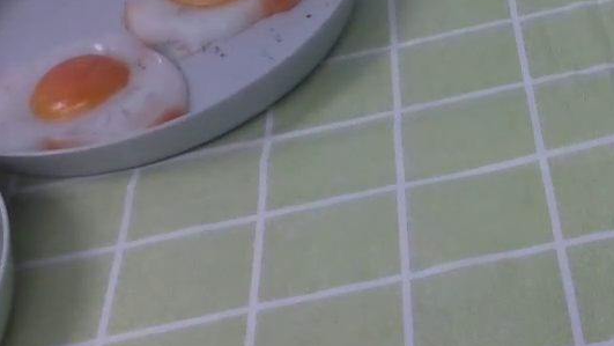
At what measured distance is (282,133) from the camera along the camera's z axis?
0.39 m

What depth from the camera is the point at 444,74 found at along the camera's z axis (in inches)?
15.11

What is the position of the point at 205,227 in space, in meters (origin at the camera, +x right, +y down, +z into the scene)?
(-0.033, 0.018, 0.363)

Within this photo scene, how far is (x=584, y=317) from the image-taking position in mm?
286

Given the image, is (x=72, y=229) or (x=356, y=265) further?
(x=72, y=229)

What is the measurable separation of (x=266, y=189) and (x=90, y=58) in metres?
0.11

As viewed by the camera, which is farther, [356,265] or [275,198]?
[275,198]

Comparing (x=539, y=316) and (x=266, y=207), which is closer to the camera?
(x=539, y=316)

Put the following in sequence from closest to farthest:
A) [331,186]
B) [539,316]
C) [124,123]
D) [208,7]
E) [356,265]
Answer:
1. [539,316]
2. [356,265]
3. [331,186]
4. [124,123]
5. [208,7]

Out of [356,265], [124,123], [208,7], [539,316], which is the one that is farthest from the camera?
[208,7]

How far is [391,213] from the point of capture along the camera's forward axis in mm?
340

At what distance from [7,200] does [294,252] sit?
12.2cm

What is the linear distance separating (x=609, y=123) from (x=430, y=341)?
0.330 ft

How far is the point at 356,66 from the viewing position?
404 millimetres

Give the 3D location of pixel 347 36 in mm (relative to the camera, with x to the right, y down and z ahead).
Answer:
(16, -54, 420)

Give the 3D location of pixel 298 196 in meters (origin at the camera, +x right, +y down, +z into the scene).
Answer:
(-0.003, 0.008, 0.360)

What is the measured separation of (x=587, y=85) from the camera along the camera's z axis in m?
0.35

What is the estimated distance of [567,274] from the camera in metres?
0.30

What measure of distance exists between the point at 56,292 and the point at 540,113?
170mm

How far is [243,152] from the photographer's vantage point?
385 millimetres

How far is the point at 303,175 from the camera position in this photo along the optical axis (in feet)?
1.20

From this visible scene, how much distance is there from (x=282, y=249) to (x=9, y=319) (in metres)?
0.09
